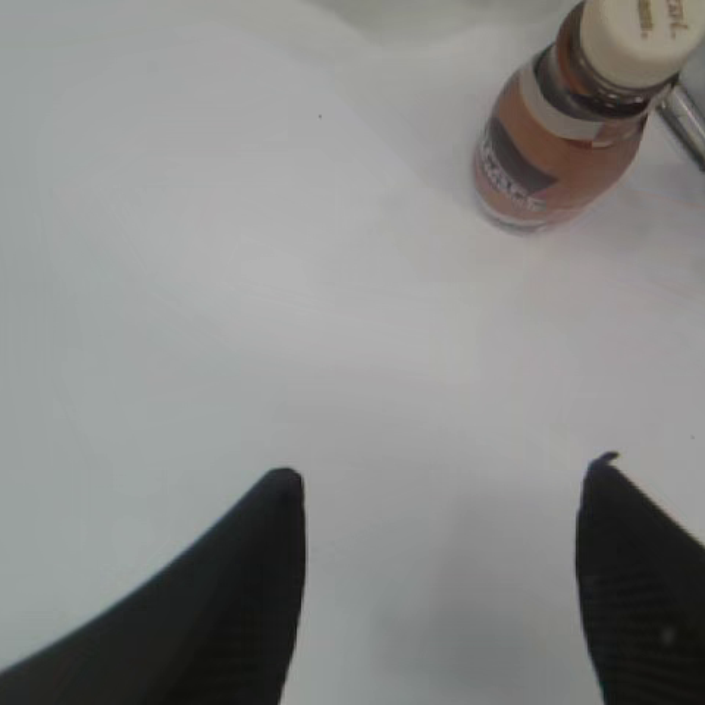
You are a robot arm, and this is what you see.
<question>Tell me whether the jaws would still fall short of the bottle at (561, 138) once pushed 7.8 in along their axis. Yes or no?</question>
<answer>no</answer>
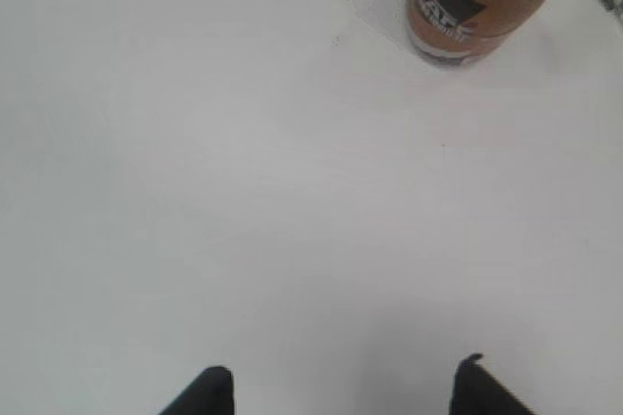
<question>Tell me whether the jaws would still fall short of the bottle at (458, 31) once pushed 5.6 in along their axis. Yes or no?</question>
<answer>yes</answer>
